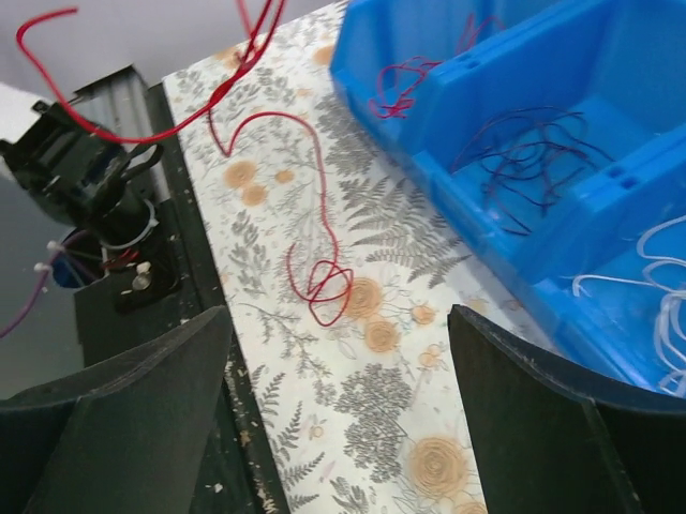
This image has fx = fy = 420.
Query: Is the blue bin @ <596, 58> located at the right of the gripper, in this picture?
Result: Yes.
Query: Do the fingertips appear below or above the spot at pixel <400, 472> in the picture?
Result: In the picture, the fingertips are above the spot at pixel <400, 472>.
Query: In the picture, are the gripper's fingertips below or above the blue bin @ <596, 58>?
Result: The gripper's fingertips appear below the blue bin @ <596, 58> in the picture.
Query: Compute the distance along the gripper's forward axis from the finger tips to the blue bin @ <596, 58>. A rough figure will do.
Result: 319mm in the pointing direction.
